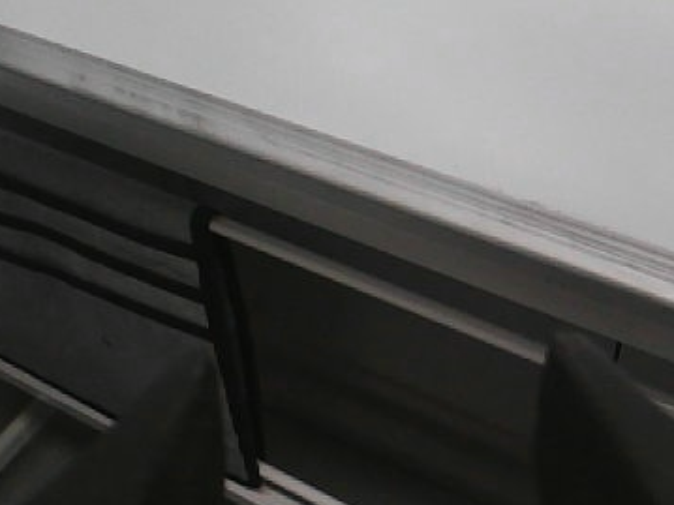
Looking at this photo, what's the depth of the surface at (644, 96) (m)?
It's roughly 0.317 meters from the lens.

What's the extra depth of the surface at (218, 160) beyond the surface at (616, 496) (m)?
0.334 meters behind.

Is the separation between the surface at (17, 351) and the camera under 0.4 meters? (Y/N)
N

Work out how far the surface at (656, 2) is from the camera's viewpoint. Report lengths in m.
About 0.309 meters.

Depth estimate for the surface at (226, 340), please. Report lengths in m.
It's about 0.591 meters away.

